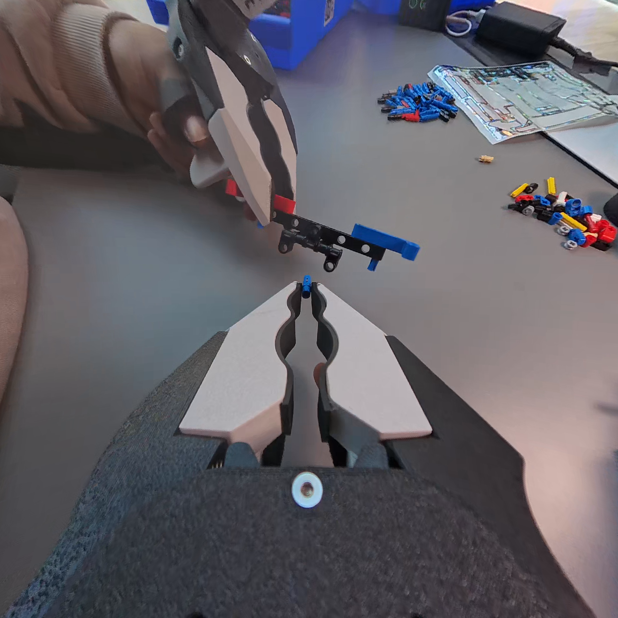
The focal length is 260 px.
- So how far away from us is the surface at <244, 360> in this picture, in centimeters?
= 8.3
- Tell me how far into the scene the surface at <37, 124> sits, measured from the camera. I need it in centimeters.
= 24.4
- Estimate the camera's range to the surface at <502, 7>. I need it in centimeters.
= 40.0
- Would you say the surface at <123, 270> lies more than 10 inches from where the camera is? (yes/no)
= No.
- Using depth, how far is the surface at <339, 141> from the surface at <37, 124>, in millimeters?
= 292
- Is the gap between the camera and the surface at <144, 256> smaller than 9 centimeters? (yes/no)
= No.
